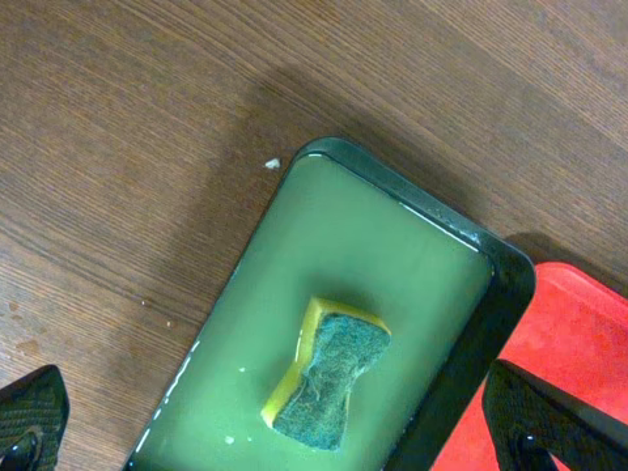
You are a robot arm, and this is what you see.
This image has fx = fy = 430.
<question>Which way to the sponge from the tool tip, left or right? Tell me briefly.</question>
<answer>My answer: right.</answer>
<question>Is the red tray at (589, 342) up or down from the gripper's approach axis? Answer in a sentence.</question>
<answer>Go down.</answer>
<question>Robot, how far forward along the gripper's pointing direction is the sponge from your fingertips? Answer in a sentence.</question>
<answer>That'd be 151 millimetres.</answer>
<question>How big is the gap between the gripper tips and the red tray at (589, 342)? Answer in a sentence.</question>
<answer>It measures 359 millimetres.</answer>
